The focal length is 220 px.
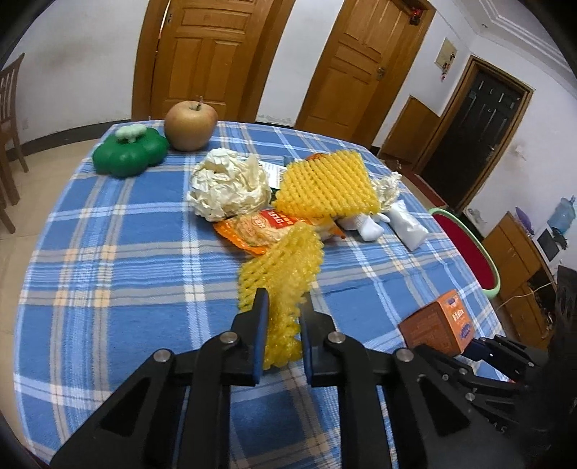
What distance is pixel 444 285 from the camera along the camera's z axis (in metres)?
0.221

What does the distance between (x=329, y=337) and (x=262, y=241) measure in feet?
0.312

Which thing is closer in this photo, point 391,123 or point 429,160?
point 391,123

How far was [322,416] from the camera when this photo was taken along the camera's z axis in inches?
3.88

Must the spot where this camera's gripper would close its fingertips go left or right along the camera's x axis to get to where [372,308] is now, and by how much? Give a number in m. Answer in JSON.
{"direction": "right", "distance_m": 0.071}

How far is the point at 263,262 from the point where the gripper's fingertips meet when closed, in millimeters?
27

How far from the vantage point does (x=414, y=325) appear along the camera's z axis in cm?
14.4

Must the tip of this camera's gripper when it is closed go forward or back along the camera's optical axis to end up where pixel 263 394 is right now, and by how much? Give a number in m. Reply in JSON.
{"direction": "back", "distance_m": 0.029}

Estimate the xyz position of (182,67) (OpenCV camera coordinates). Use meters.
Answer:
(-0.811, -1.343, 1.206)

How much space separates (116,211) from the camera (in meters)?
0.152

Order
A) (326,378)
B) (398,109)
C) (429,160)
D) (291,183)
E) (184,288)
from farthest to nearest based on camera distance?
(429,160), (398,109), (291,183), (184,288), (326,378)

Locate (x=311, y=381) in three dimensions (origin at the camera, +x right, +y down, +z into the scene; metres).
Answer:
(0.009, 0.049, 0.065)

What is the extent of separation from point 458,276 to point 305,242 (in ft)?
0.881

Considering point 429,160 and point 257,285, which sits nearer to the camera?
point 257,285

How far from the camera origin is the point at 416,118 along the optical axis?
198.5cm

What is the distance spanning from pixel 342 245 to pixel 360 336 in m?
0.092

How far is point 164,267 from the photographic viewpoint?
0.450ft

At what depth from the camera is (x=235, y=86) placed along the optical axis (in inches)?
57.73

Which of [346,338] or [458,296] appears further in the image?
[458,296]

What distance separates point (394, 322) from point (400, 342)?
19 millimetres

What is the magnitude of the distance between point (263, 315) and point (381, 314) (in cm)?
11.9

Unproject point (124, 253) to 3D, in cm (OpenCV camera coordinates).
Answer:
(-11.8, 1.1, 13.1)

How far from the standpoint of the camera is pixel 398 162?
2286 mm

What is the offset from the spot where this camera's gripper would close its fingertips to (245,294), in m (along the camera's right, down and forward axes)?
(-0.025, 0.001, 0.006)

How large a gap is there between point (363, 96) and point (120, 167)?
2438 mm

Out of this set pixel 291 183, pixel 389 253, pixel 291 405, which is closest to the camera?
pixel 291 405

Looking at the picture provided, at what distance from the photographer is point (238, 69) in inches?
53.38
